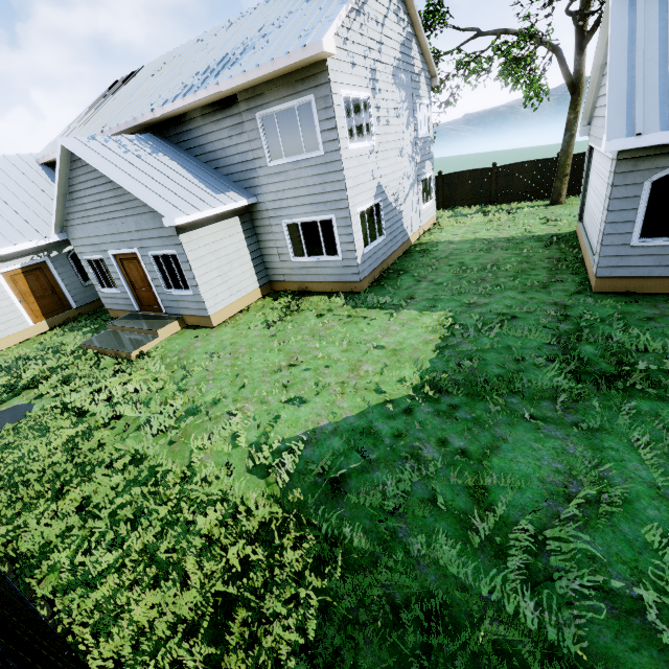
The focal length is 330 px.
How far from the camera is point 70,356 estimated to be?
421 inches

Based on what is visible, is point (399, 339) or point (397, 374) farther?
point (399, 339)

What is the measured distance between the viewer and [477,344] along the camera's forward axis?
7.14m

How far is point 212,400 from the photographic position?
7016mm

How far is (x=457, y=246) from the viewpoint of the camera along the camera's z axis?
13680mm

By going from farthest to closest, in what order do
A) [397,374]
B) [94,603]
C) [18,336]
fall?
1. [18,336]
2. [397,374]
3. [94,603]

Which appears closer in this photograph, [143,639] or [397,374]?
[143,639]

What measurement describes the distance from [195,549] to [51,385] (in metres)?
8.08

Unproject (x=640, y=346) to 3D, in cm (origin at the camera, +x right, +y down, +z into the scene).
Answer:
(549, 22, 601)

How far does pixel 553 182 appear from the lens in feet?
59.2

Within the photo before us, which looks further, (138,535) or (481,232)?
(481,232)

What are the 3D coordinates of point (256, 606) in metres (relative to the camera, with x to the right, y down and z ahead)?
(-0.88, 3.09, 3.80)

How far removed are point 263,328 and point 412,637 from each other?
789cm

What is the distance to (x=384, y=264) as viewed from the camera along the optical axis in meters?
12.4

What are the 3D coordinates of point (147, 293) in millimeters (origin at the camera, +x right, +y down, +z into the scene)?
(-6402, -1417, 11477)

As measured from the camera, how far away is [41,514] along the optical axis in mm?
5383

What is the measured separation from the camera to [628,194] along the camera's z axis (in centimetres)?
697

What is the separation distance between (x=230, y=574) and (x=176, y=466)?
249cm

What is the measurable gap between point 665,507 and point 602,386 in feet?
6.61

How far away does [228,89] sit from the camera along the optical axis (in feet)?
29.8

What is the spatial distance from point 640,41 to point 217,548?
38.3 feet

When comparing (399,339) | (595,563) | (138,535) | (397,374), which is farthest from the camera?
(399,339)

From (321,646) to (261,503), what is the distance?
6.36ft
